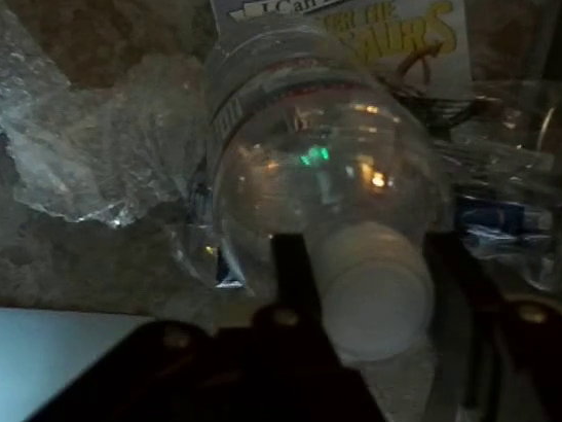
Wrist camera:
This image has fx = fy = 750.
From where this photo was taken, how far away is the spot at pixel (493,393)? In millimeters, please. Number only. 132
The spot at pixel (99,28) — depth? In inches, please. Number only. 17.5
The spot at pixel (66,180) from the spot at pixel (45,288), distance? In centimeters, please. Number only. 11.5
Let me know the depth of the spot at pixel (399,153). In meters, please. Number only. 0.183
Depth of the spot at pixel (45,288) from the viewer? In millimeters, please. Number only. 508
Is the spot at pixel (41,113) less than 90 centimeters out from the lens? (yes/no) Yes.
